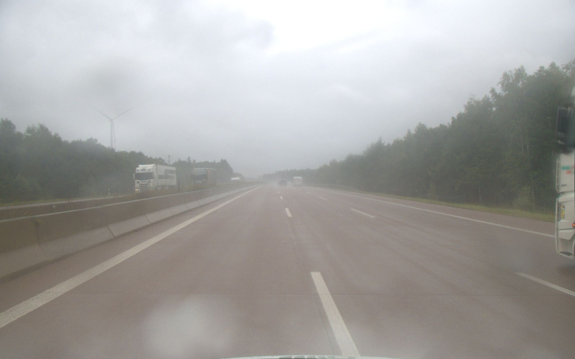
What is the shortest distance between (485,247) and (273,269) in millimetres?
5636

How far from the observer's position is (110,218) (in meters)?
12.1

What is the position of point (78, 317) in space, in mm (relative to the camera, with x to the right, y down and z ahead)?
(-2333, 1463, 5270)

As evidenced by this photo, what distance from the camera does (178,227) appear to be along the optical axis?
48.7ft

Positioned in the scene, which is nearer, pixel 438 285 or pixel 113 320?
pixel 113 320

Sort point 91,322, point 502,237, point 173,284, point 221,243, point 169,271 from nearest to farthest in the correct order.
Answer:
1. point 91,322
2. point 173,284
3. point 169,271
4. point 221,243
5. point 502,237

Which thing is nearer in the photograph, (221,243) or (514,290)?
(514,290)

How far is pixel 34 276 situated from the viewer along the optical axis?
7.53 metres

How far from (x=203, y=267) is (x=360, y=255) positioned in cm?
321

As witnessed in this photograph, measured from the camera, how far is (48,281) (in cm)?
701

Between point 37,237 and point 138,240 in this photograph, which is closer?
point 37,237

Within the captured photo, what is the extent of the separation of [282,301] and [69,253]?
16.6 feet

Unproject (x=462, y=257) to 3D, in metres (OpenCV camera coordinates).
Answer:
(3.38, 1.53, 9.59)

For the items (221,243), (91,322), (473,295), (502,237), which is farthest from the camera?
(502,237)

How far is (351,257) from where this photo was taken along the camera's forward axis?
9.39 metres

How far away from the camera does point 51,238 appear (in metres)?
8.94

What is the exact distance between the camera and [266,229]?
14.9m

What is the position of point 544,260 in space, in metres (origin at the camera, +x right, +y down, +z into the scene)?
(4.95, 1.57, 9.50)

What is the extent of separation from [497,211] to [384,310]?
2107cm

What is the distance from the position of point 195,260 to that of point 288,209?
1474cm

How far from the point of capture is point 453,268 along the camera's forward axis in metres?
8.59

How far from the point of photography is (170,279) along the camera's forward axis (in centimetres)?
710

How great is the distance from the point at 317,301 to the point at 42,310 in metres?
3.25
